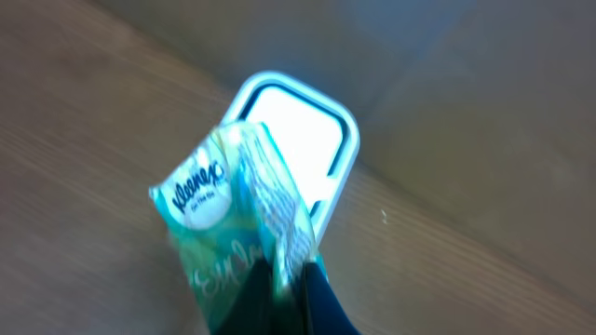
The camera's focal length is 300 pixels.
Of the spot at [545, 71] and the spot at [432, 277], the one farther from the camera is the spot at [432, 277].
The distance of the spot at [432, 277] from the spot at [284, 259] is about 240 millimetres.
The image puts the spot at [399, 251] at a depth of 274 millimetres.
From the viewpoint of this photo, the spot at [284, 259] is 83 millimetres away.
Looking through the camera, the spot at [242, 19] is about 246 millimetres away.
